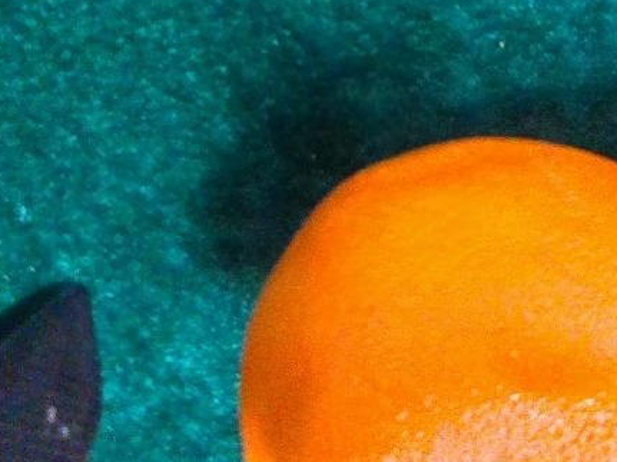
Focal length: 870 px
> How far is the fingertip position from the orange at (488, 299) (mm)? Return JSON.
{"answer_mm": 27}
